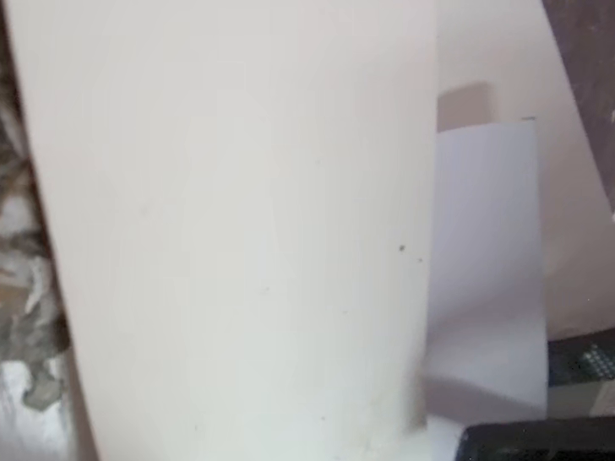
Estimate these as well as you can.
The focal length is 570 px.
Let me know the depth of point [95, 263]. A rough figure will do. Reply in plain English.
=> The z-distance from the camera to point [95, 263] is 0.08 m.
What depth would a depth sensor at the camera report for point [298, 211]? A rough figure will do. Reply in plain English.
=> The distance between the lens and point [298, 211] is 0.11 m.
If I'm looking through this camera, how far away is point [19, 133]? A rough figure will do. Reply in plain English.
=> Looking through the camera, point [19, 133] is about 0.07 m away.
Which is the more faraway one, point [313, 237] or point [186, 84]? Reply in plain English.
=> As for point [313, 237] and point [186, 84], the farther away is point [313, 237].
